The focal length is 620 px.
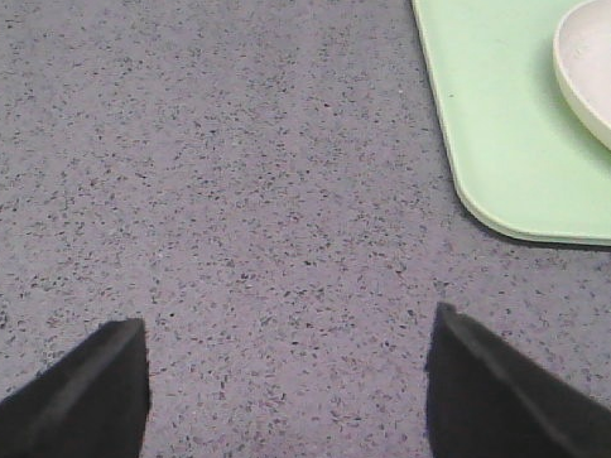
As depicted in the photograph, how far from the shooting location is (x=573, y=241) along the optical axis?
31.3cm

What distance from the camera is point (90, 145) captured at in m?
0.323

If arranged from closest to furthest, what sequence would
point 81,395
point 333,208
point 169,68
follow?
point 81,395, point 333,208, point 169,68

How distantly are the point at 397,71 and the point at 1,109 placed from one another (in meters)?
0.235

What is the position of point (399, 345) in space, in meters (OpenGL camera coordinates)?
(0.041, -0.051, -0.273)

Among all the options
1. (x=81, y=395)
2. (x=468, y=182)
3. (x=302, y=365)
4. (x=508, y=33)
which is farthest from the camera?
(x=508, y=33)

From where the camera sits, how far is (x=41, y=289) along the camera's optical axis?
0.878 feet

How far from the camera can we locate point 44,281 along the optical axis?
27.0 cm

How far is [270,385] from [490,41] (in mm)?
295

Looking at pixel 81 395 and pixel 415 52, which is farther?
pixel 415 52

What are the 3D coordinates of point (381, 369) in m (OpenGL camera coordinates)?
(0.032, -0.059, -0.265)

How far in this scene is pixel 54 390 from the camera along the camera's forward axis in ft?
0.282

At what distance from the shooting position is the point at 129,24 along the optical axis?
15.48 inches

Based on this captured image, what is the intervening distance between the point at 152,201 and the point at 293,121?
9.8cm

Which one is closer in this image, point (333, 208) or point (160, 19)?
point (333, 208)

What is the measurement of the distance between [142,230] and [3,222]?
0.064 metres

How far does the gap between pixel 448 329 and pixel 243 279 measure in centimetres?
18.3

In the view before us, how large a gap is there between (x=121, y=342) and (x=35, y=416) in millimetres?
25

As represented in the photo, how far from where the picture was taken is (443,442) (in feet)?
0.358

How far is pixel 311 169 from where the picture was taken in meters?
0.332

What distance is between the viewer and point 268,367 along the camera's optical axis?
0.847 feet

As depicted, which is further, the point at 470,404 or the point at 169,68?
the point at 169,68

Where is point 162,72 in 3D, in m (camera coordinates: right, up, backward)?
(-0.086, 0.094, -0.368)
